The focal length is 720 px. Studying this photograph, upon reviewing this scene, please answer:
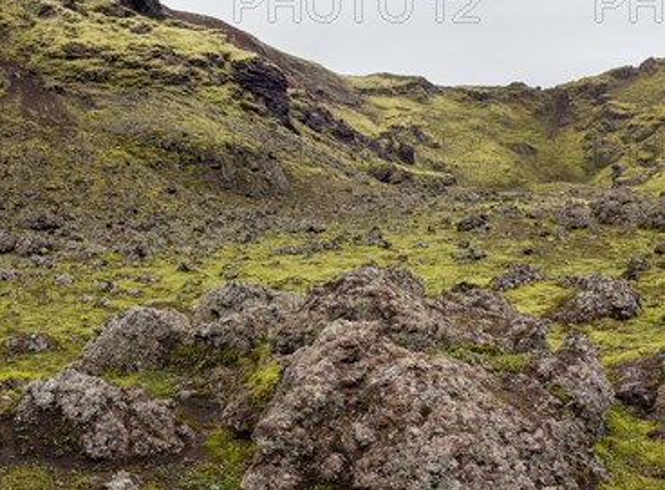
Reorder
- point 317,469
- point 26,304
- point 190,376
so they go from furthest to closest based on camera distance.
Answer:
1. point 26,304
2. point 190,376
3. point 317,469

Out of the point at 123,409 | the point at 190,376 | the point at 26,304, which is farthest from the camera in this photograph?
the point at 26,304

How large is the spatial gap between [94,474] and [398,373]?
9840 mm

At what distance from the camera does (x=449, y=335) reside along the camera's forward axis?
92.0 feet

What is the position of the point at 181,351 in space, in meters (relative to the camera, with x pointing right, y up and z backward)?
(-7.18, -5.15, -35.56)

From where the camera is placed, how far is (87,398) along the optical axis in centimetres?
2523

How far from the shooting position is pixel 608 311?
44.7 metres

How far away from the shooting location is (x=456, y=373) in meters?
22.7

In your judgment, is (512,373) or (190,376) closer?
(512,373)

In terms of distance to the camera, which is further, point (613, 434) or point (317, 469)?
point (613, 434)

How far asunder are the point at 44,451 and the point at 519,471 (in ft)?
49.0

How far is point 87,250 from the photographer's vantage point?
3025 inches

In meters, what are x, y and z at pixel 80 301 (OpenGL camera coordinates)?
(-18.71, -4.21, -56.09)

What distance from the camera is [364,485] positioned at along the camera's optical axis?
786 inches

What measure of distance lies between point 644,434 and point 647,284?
3156 cm

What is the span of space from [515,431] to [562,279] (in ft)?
128

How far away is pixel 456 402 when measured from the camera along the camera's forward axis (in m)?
21.4

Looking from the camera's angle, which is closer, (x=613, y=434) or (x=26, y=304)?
(x=613, y=434)

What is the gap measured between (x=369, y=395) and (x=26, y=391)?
40.2ft

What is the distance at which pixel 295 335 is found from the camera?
30.5 m

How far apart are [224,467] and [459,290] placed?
102 ft

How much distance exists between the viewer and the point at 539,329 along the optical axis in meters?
30.3

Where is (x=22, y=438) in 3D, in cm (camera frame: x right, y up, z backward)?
(-987, -622, -2429)
